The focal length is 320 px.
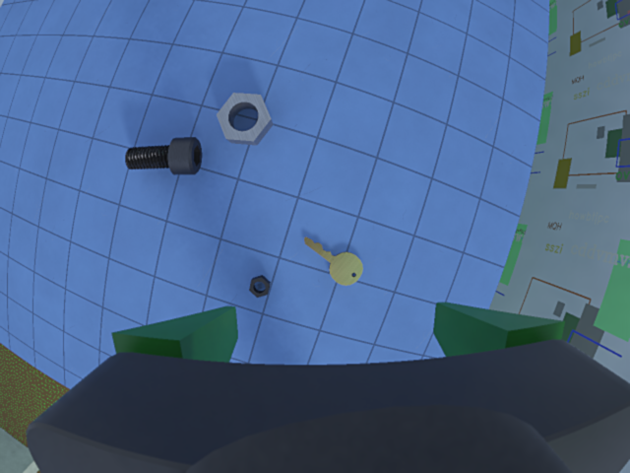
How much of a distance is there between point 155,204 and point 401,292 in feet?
0.761

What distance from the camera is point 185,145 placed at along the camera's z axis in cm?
22.8

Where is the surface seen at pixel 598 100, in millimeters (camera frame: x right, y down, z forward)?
(636, -305, 478)

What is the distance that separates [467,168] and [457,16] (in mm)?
160

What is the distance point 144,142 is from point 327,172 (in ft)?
0.548

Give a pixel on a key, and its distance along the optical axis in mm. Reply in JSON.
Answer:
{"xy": [339, 263], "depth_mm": 269}

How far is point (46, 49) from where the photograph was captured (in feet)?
0.768

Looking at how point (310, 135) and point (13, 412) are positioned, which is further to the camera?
point (13, 412)

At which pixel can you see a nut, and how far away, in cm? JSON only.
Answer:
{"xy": [255, 290], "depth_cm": 26.8}

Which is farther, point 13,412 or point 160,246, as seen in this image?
point 13,412

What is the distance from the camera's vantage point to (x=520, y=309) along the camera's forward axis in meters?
0.633

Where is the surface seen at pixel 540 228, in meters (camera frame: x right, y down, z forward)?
(0.536, -0.020, 0.637)

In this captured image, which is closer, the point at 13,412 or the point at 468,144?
the point at 468,144

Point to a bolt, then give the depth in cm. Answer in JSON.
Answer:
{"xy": [167, 157], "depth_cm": 23.4}

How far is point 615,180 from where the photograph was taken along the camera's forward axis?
42.3 cm

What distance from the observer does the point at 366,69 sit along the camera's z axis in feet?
0.834

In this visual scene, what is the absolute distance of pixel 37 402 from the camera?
103.8 centimetres

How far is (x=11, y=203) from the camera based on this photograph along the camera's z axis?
0.253 meters

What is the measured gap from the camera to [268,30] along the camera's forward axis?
9.71 inches

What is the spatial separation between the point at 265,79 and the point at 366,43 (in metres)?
0.096
